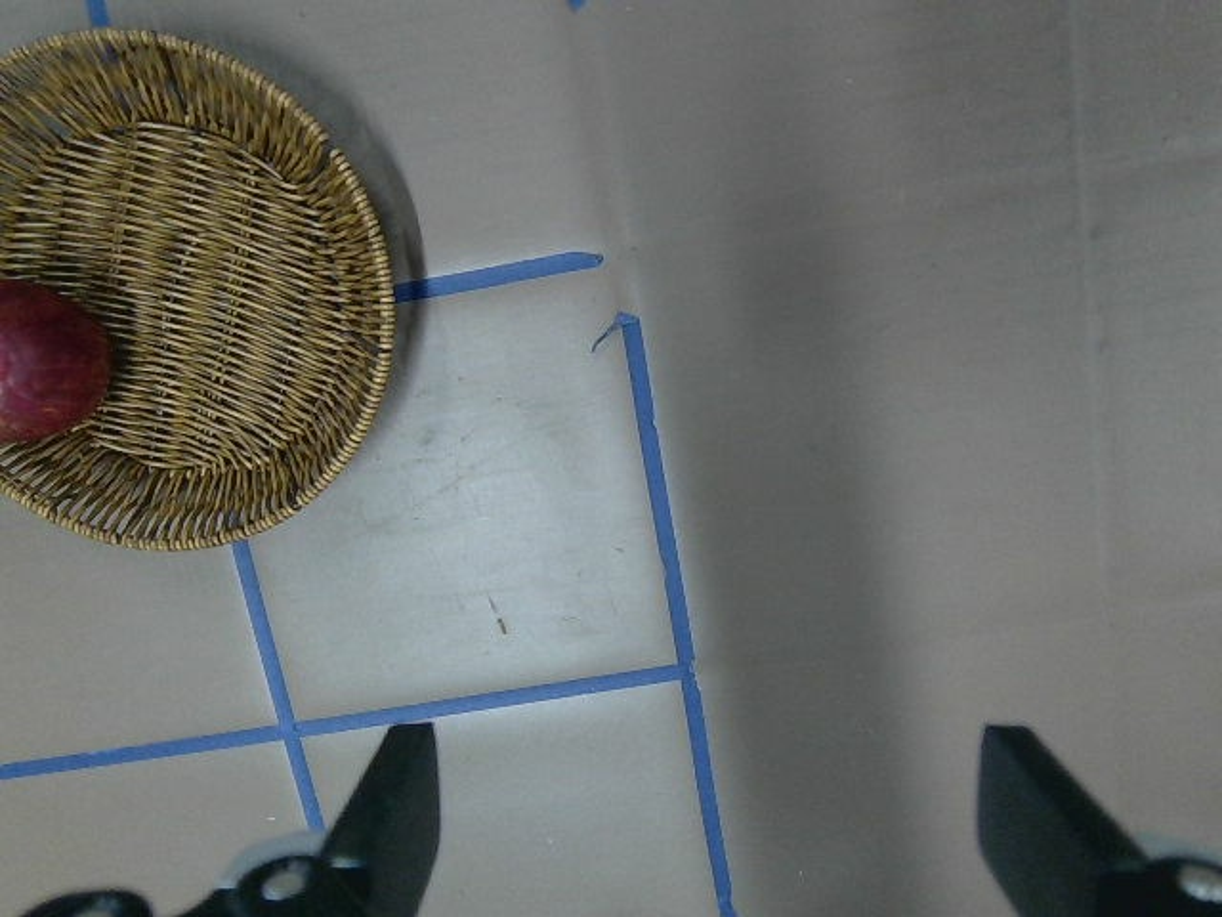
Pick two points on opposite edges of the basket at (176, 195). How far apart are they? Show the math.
Actual size: about 24.1 cm
Edge pixels: (197, 44), (197, 547)
Apparent size = 547 - 44 = 503 px
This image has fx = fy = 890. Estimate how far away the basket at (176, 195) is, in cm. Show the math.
Depth = focal length * actual size / apparent size = 890 * 24.1 / 503 = 42.6 cm
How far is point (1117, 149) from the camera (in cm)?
44.0
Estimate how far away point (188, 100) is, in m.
0.426
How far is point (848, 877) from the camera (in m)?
0.533
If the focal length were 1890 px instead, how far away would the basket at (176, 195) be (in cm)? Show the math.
Depth = focal length * actual size / apparent size = 1890 * 24.1 / 503 = 90.6 cm
